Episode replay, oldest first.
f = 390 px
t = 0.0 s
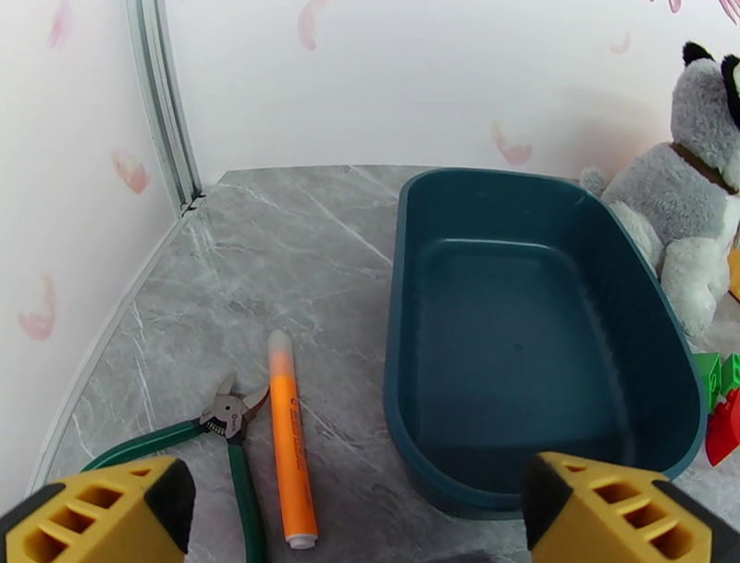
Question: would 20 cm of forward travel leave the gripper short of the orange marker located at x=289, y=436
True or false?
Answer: False

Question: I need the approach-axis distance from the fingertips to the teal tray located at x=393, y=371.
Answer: ~6.1 cm

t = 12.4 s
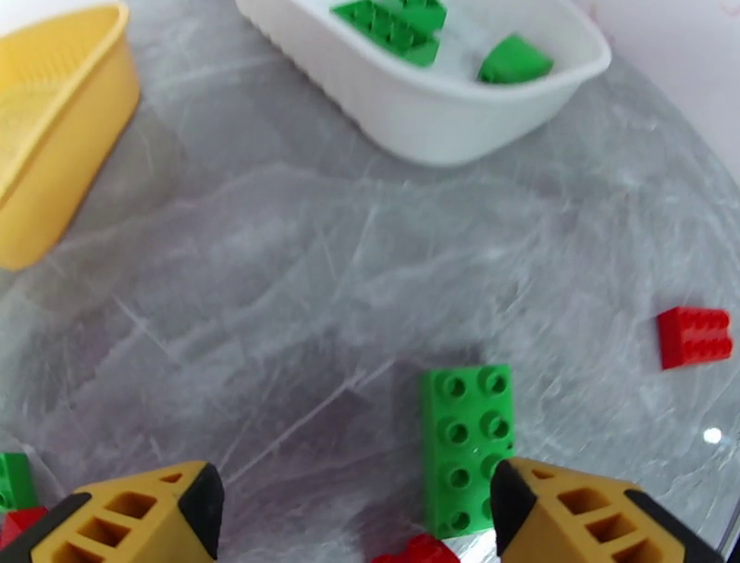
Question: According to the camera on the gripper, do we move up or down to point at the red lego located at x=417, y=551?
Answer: Down

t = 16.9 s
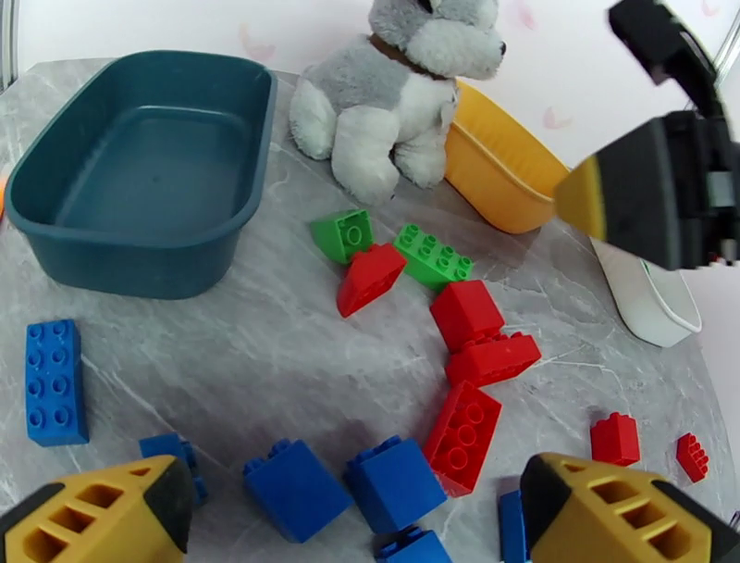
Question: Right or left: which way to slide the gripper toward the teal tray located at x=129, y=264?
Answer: Left

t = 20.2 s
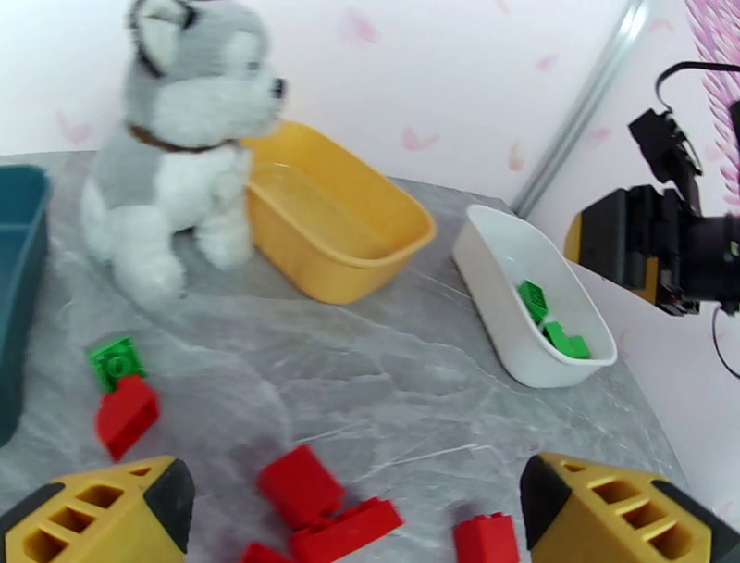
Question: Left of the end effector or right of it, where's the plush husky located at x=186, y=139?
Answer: Left

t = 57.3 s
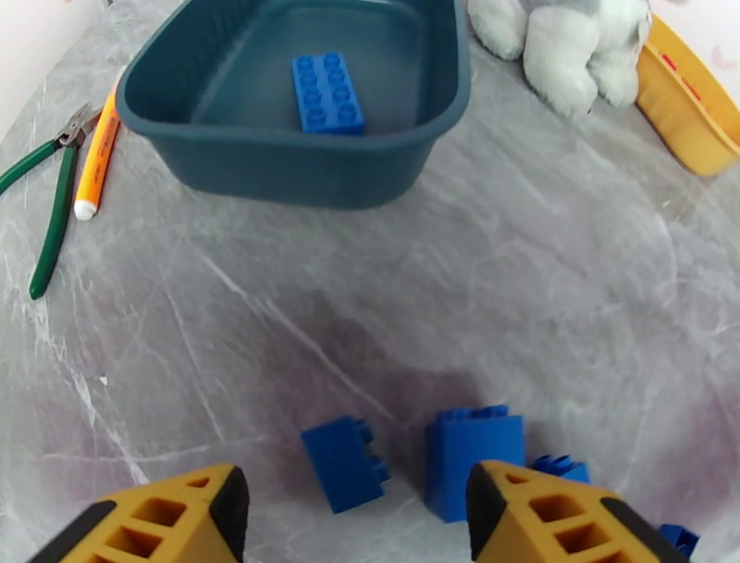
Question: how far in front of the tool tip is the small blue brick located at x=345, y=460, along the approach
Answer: ~2.4 cm

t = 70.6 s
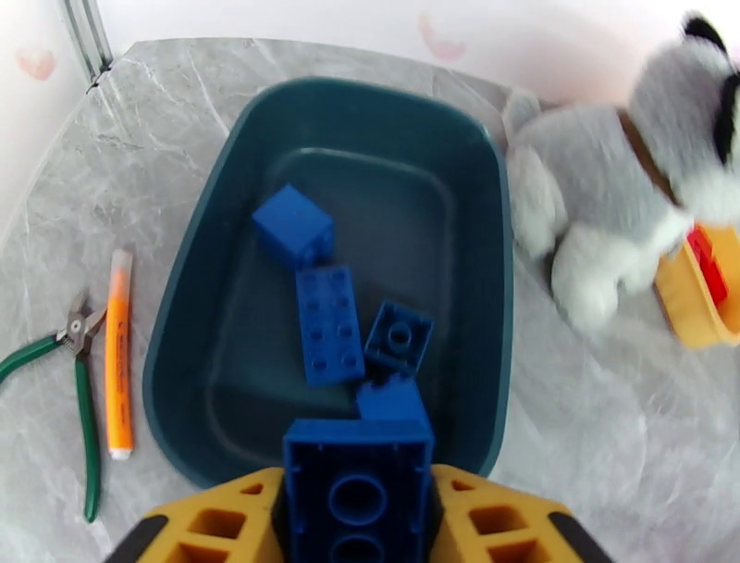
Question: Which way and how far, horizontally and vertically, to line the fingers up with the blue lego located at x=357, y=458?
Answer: Left 0.3 cm, then up 1.3 cm

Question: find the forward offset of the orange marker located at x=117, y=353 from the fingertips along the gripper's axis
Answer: ~10.2 cm

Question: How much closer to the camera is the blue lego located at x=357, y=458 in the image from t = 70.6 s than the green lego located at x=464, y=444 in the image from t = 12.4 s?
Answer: 4.0 cm

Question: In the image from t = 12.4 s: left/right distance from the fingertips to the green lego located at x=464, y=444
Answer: Right 3.4 cm

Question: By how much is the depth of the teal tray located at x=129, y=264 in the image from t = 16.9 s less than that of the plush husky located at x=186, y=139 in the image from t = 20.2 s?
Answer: 3.9 cm

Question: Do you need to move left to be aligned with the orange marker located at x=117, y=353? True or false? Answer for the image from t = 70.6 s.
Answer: True

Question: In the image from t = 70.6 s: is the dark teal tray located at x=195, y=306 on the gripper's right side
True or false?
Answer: False

